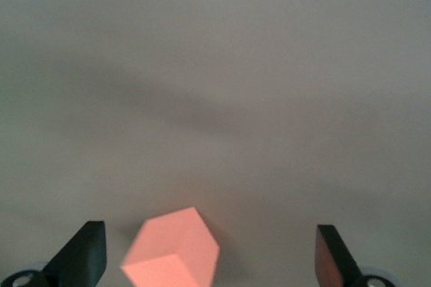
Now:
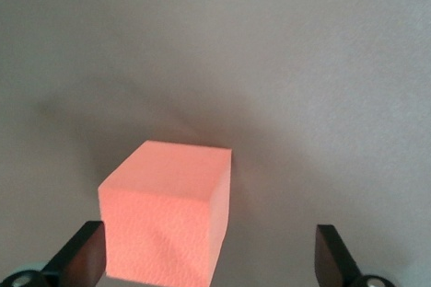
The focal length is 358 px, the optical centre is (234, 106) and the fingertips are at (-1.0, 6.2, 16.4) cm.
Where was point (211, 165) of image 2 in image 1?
[181, 222]
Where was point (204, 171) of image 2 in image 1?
[177, 229]
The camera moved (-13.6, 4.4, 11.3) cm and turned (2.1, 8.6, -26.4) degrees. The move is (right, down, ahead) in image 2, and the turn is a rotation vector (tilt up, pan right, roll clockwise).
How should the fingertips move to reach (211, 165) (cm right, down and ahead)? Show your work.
Same point in image 1: (181, 222)
Lens distortion: small
Without the rotation = (181, 222) rotated by (-2.1, -8.6, 26.4) degrees = (73, 191)
Parallax in x = 73 - 211 = -138 px
Pixels from centre = 73 - 234 = -161 px
Depth = (focal length × move right - pixels from centre × move ahead) / parallax = (358 × (-13.6) - (-161) × 11.3) / (-138) = (-4868.8 - (-1819.3)) / (-138) = -3049.5 / (-138) = 22.1 cm
Right of the camera = (x - centre x) × depth / focal length = (211 - 234) × 22.1 / 358 = -1.4 cm
Down from the camera = (y - centre y) × depth / focal length = (165 - 106) × 22.1 / 358 = 3.6 cm
From the fingertips = (right, down, depth) - fingertips = (-1.4, 3.6, 22.1) - (-1.0, 6.2, 16.4) = (-0.4, -2.6, 5.7) cm
Is that point where the fingertips would close? no
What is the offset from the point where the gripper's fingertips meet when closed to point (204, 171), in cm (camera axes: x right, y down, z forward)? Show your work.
Same point in image 1: (177, 229)
Lens distortion: small
Without the rotation = (177, 229) rotated by (-2.1, -8.6, 26.4) degrees = (65, 196)
Parallax in x = 65 - 204 = -139 px
Pixels from centre = 65 - 234 = -169 px
Depth = (focal length × move right - pixels from centre × move ahead) / parallax = (358 × (-13.6) - (-169) × 11.3) / (-139) = (-4868.8 - (-1909.7)) / (-139) = -2959.1 / (-139) = 21.3 cm
Right of the camera = (x - centre x) × depth / focal length = (204 - 234) × 21.3 / 358 = -1.8 cm
Down from the camera = (y - centre y) × depth / focal length = (171 - 106) × 21.3 / 358 = 3.9 cm
From the fingertips = (right, down, depth) - fingertips = (-1.8, 3.9, 21.3) - (-1.0, 6.2, 16.4) = (-0.8, -2.3, 4.9) cm
Is that point where the fingertips would close? no
